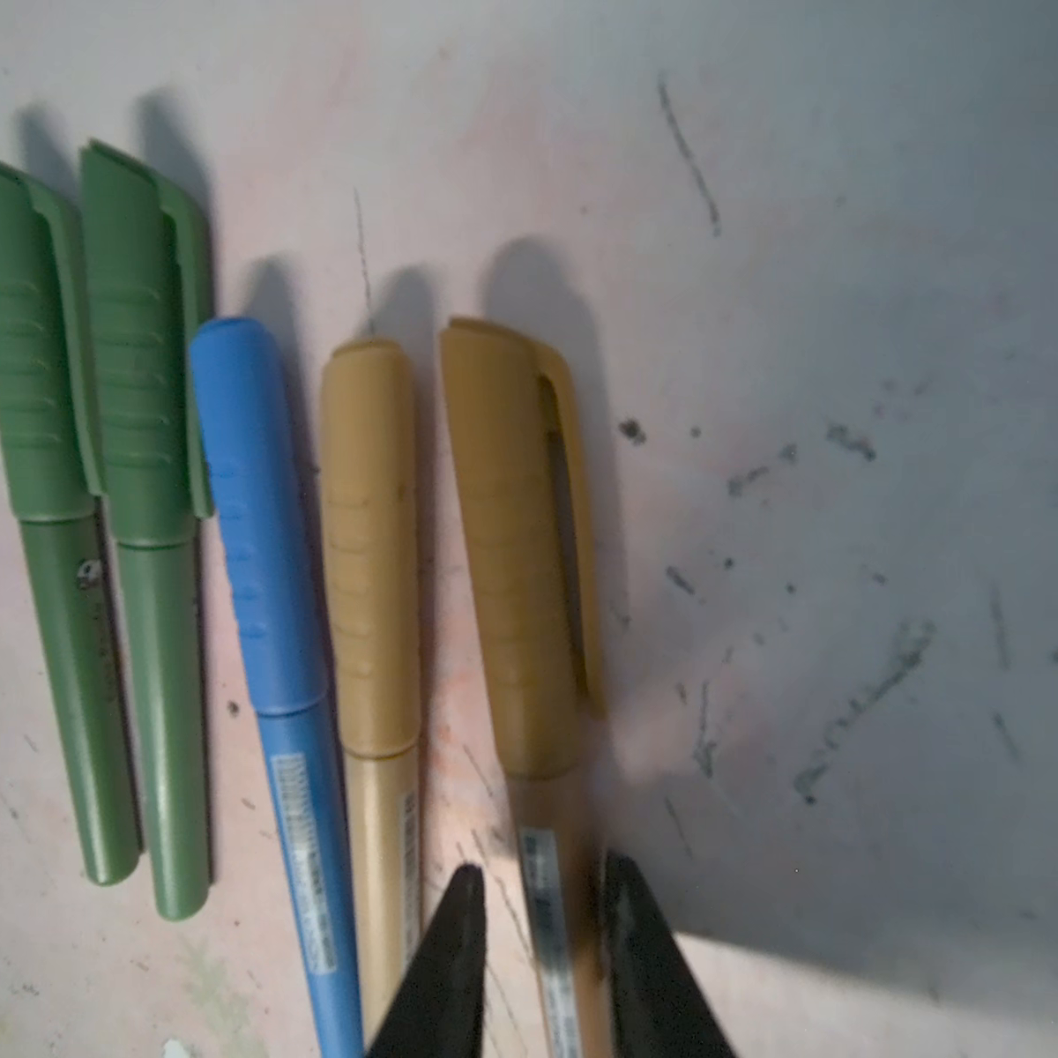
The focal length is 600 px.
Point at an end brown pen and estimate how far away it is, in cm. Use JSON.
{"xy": [528, 549], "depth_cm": 7.8}
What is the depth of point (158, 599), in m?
0.110
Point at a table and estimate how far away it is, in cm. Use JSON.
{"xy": [960, 367], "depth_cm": 6.7}
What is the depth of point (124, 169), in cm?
9.0
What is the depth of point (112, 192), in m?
0.091
